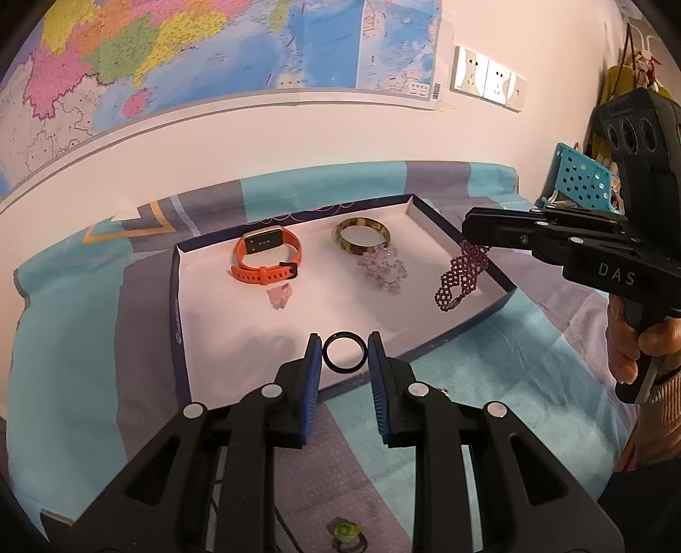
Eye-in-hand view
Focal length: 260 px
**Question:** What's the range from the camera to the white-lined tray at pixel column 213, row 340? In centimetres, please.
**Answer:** 18.9 centimetres

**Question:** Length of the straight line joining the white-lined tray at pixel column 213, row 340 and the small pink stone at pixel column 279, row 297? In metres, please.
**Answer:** 0.070 metres

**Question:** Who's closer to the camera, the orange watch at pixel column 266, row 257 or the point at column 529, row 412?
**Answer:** The point at column 529, row 412

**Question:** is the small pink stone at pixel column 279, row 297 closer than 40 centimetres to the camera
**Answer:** Yes

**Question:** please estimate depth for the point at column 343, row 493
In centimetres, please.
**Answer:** 12.1 centimetres

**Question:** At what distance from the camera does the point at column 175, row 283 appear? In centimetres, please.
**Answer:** 19.9 centimetres

